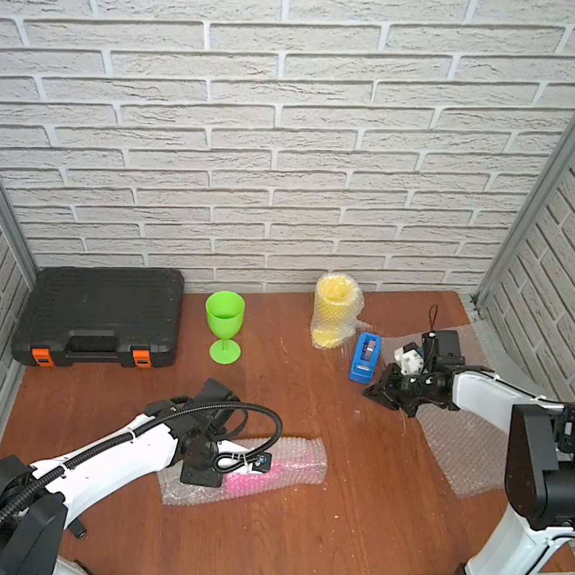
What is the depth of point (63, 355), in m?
1.03
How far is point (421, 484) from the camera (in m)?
0.91
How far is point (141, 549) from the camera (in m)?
0.83
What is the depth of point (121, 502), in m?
0.89
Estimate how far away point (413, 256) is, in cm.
117.6
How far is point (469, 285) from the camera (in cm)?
124.7
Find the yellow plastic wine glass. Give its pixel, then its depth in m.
(335, 293), 1.053 m
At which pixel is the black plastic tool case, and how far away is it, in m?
(79, 314), 1.105 m
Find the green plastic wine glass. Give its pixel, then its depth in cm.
(225, 310), 103.3 cm
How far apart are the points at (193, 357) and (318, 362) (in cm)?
29.9
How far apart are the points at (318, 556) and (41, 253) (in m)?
0.95
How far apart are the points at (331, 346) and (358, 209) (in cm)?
32.8
